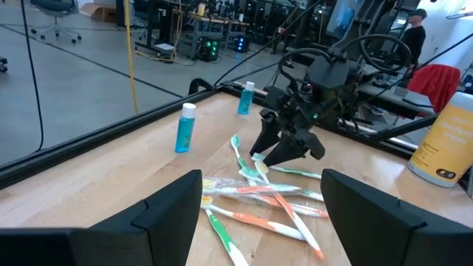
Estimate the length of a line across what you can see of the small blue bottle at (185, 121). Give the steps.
Real size ~ 9.3 cm
Endpoints: (181, 152), (189, 103)
Apparent size = sqrt((189 - 181)**2 + (152 - 103)**2) = 50 px
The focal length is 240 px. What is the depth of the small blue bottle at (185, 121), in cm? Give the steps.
Distance from the camera = focal length * real size / apparent size = 240 * 9.3 / 50 = 44.6 cm
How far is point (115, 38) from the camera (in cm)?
493.5
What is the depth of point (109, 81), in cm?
290.5
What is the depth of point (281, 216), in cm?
35.8
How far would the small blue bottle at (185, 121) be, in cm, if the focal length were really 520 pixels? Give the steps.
Distance from the camera = focal length * real size / apparent size = 520 * 9.3 / 50 = 96.7 cm
